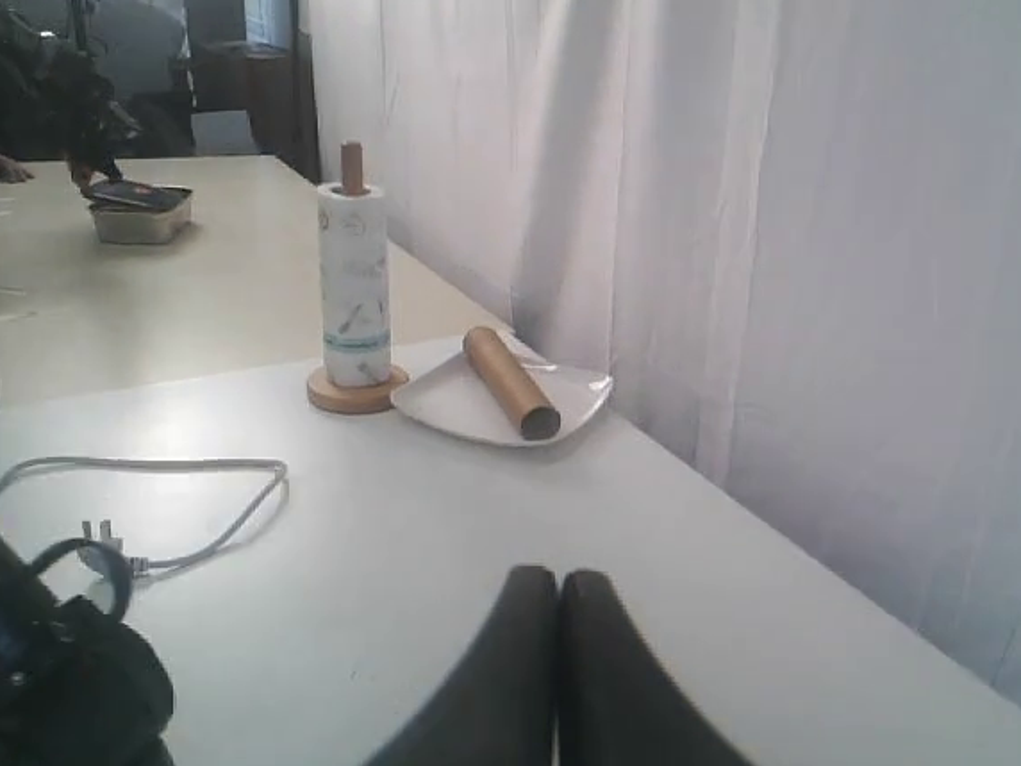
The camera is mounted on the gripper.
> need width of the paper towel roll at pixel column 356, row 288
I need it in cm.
Looks like 7.4 cm.
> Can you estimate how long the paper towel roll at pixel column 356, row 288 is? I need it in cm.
I make the paper towel roll at pixel column 356, row 288 about 23.2 cm.
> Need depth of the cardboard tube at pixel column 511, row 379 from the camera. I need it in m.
The depth is 1.064 m.
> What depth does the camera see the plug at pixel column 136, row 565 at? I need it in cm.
It's about 78.0 cm away.
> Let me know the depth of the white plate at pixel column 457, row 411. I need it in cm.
Maybe 106.7 cm.
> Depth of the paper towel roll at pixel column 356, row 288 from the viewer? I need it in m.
The paper towel roll at pixel column 356, row 288 sits about 1.008 m away.
